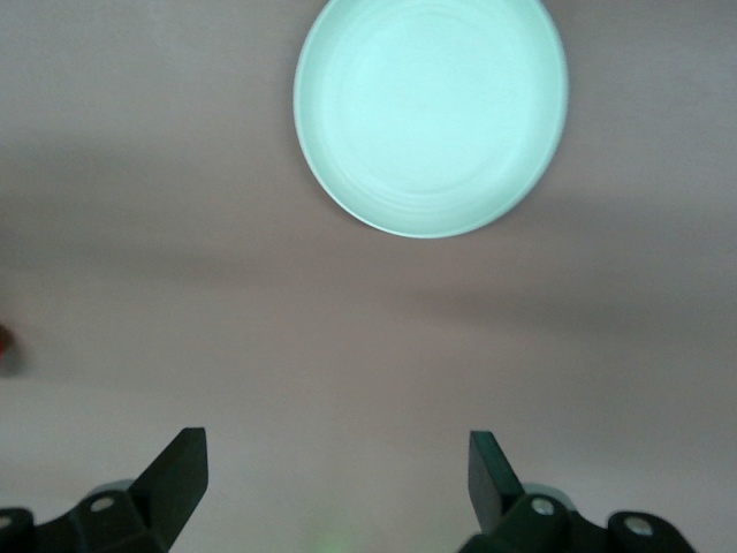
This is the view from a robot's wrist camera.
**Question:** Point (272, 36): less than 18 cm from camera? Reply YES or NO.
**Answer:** NO

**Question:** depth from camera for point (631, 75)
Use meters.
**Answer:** about 0.380 m

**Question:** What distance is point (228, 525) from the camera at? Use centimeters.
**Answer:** about 60.3 cm

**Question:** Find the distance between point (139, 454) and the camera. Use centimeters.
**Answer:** about 56.8 cm

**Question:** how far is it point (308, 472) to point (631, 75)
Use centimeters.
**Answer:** about 54.9 cm

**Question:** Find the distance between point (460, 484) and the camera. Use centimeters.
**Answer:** about 54.8 cm

